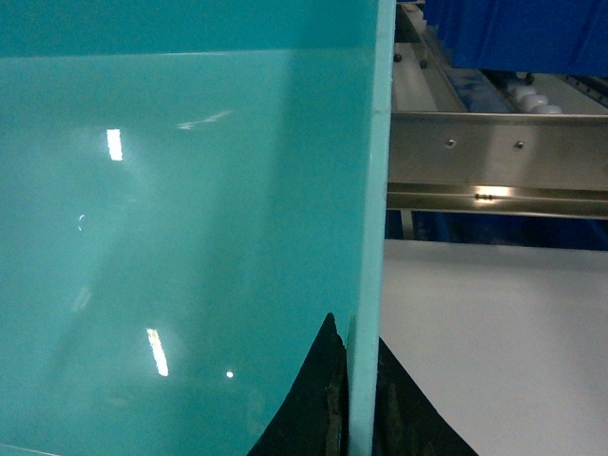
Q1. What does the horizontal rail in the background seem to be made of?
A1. It seems to be made of shiny, silvery metal.

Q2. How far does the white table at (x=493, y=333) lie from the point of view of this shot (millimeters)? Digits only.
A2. 386

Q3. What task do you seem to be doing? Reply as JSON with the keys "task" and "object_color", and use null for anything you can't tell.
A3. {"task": "holding or moving a large object close to the camera", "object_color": "teal"}

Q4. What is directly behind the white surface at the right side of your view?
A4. A metal rail or frame with round bolts runs behind the white surface.

